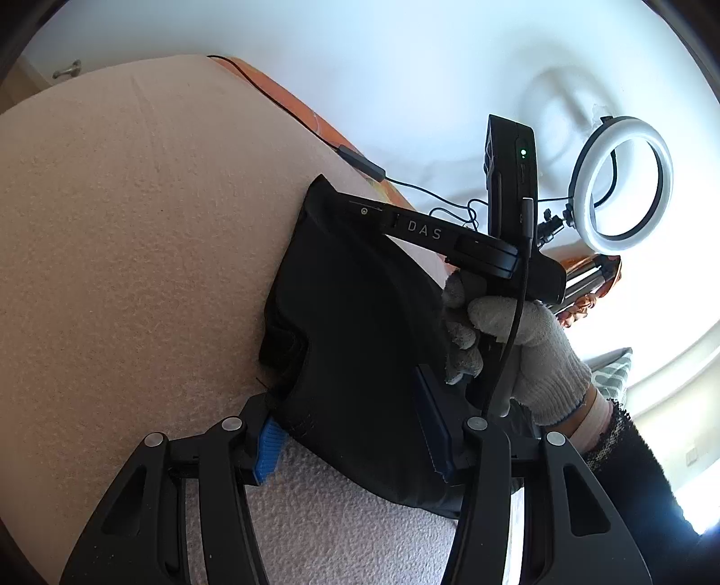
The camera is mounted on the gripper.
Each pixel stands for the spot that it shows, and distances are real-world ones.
Between the spot at <409, 221> and the spot at <200, 150>, how far is it?
Straight line: 5.6 inches.
distance camera the spot at <341, 83>
12.1 inches from the camera.
Measure how far the spot at <497, 443> and the spot at <341, 83> are from each other.
About 17.0 inches, straight-line.
How far away from the viewer does the spot at <497, 443> sit?
Depth: 2.5 inches.
State how much farther from the camera the spot at <469, 348> is than the spot at <409, 221>.
Around 1.3 inches, I think.
What is the direct line distance between the spot at <348, 316> and the spot at <469, 348>?
3.4 inches
For this image, determine the depth of the spot at <200, 150>.
Roughly 5.6 inches from the viewpoint.
